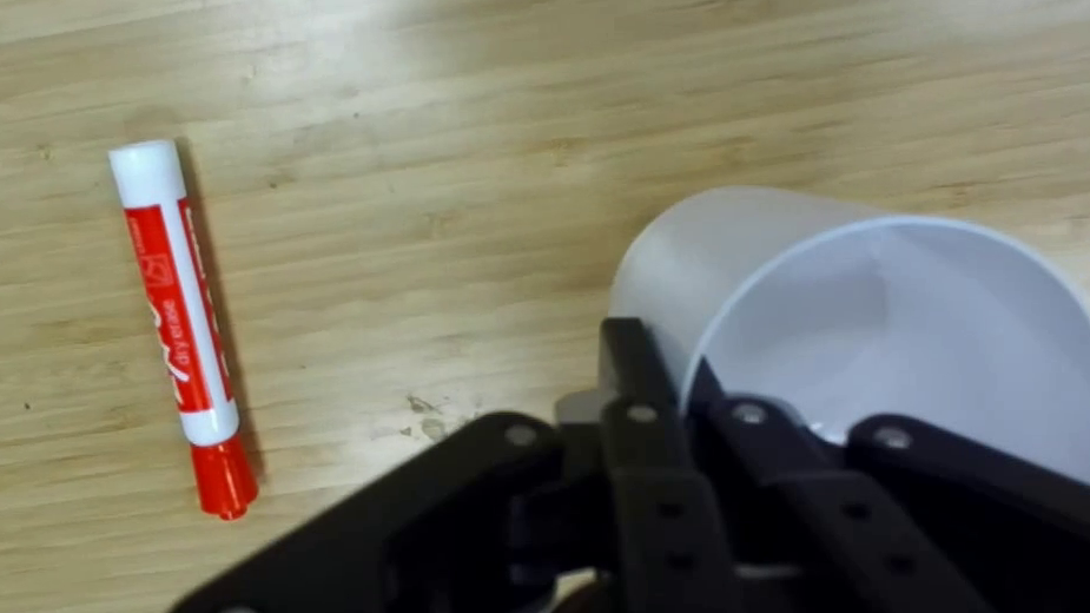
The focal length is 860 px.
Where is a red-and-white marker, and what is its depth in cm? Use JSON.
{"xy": [146, 164], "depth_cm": 25.1}
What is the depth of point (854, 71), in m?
0.252
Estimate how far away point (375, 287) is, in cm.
27.6
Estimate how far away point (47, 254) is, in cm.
27.4
